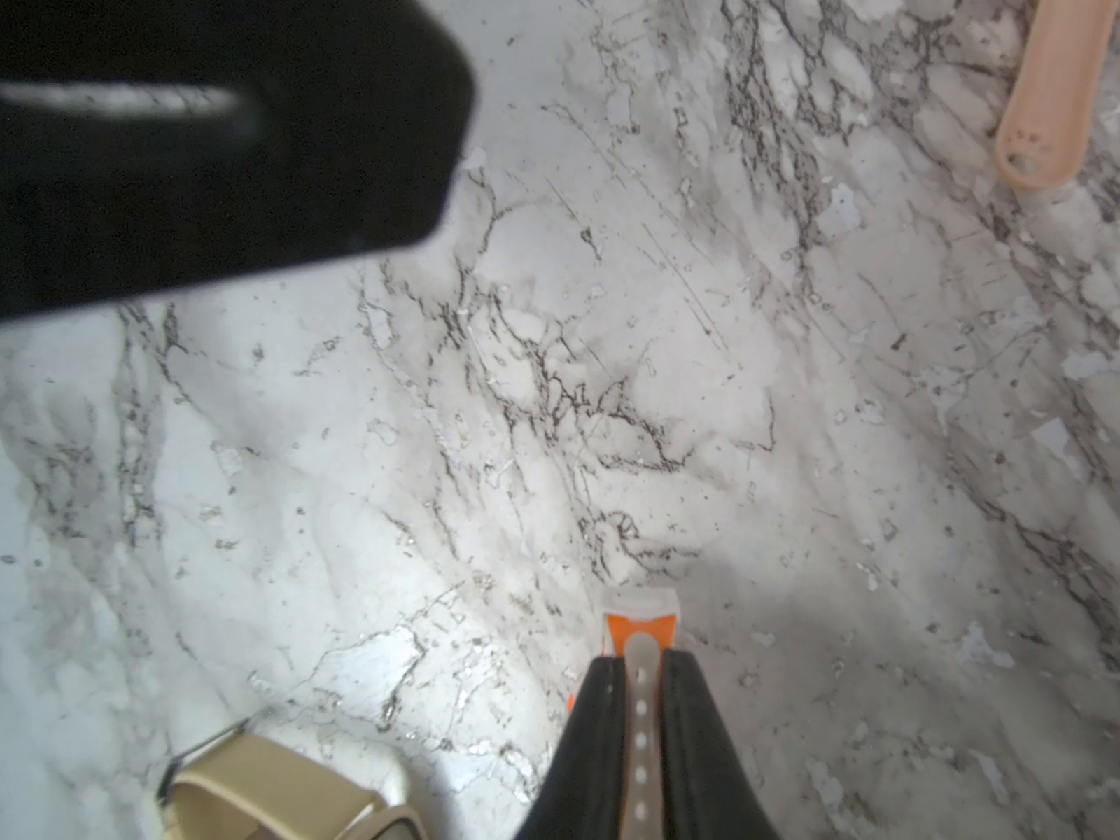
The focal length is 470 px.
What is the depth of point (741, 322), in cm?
14.4
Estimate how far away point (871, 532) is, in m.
0.133
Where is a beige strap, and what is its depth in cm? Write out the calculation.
Location: (281, 792)
Edges: (173, 786), (355, 786)
Size in pixels = 355 − 173 = 182 px
Physical size ≈ 4.4 cm
Depth = focal length × physical size ÷ size in pixels = 470 × 4.4 ÷ 182 = 11.4 cm
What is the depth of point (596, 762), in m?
0.065
